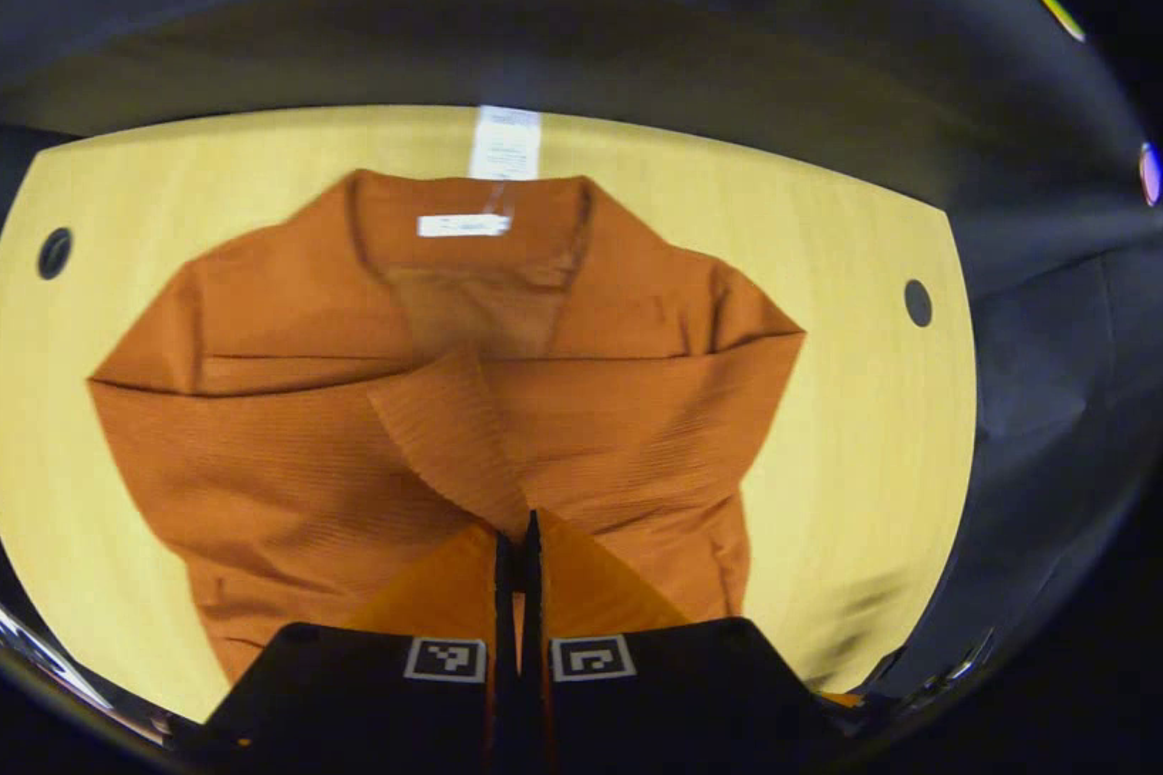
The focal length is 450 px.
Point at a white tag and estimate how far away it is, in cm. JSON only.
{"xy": [485, 223], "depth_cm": 27.7}
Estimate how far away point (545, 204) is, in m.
0.279
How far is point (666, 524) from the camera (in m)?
0.242
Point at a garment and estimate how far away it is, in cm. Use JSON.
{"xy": [307, 455], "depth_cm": 23.4}
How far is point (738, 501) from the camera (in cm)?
25.4
